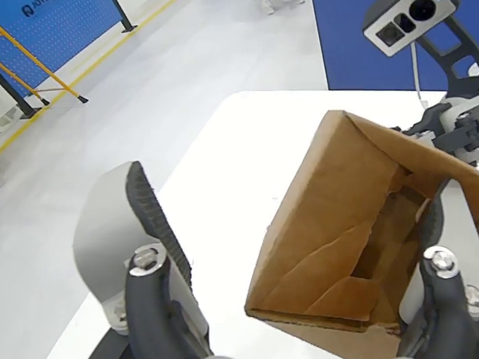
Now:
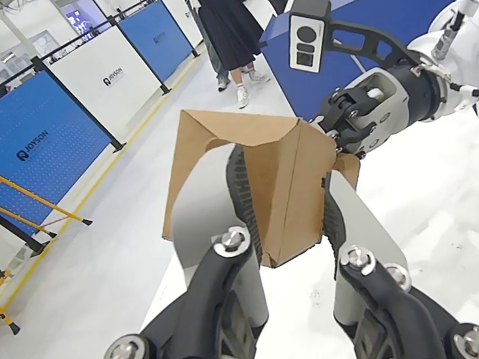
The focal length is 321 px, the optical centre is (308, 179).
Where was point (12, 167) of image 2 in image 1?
[15, 21]
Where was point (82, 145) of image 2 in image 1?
[91, 15]
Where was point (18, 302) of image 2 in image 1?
[1, 160]
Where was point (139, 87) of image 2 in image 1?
out of view
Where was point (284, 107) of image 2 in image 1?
[310, 38]
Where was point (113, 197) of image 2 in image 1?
[114, 80]
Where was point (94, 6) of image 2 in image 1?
out of view
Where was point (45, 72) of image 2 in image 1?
out of view
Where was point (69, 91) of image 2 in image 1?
out of view
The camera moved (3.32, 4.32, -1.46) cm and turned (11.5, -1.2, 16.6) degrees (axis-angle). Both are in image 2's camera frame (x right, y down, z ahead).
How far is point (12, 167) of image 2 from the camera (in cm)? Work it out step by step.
In image 1: (15, 21)
Lens distortion: too large to triangulate
Depth ~ 248.3 cm
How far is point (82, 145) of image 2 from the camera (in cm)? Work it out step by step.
In image 1: (91, 15)
Lens distortion: too large to triangulate
Depth ~ 309.7 cm
